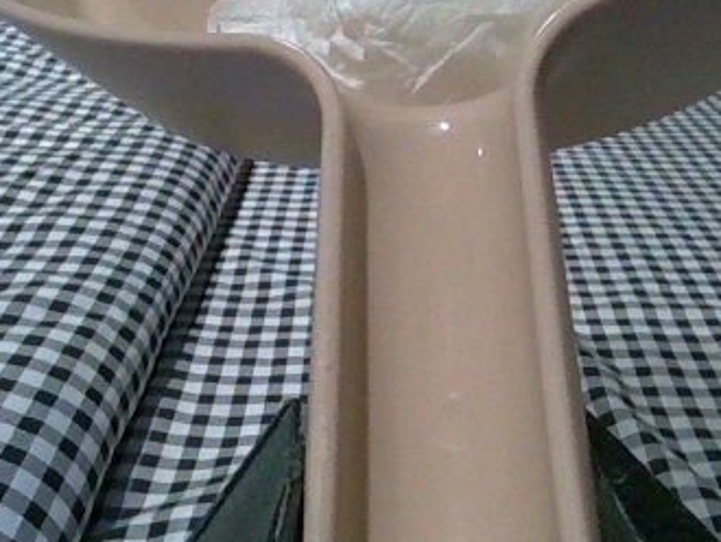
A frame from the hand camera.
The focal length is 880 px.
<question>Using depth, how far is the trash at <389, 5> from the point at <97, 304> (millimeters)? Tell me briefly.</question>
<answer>Going straight from the trash at <389, 5> to the point at <97, 304> covers 382 millimeters.</answer>
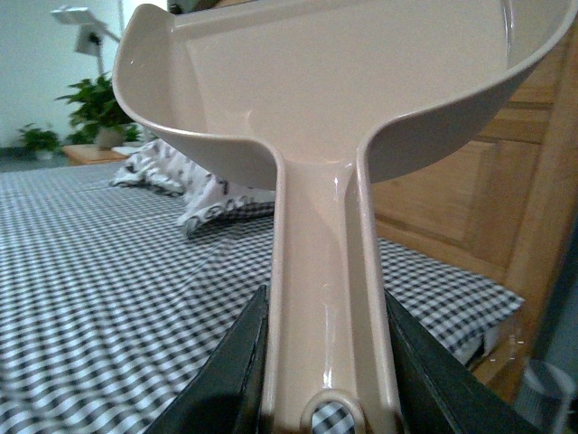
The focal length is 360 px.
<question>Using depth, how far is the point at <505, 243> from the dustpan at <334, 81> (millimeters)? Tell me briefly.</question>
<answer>Going straight from the point at <505, 243> to the dustpan at <334, 81> covers 625 millimeters.</answer>
